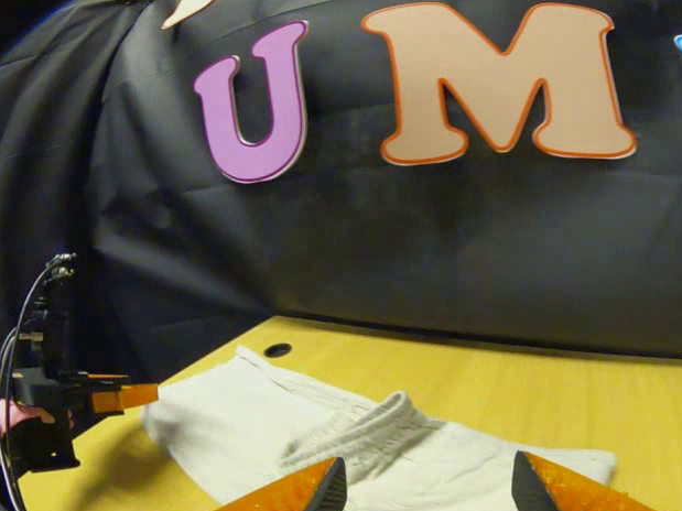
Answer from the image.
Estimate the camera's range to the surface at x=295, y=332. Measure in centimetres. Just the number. 84.7
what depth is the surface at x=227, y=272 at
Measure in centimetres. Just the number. 89.6
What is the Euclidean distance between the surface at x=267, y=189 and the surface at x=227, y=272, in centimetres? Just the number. 30.4
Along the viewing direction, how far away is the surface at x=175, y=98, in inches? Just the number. 30.1
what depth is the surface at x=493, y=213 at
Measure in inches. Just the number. 19.7
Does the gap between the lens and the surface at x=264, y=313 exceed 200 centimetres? No.
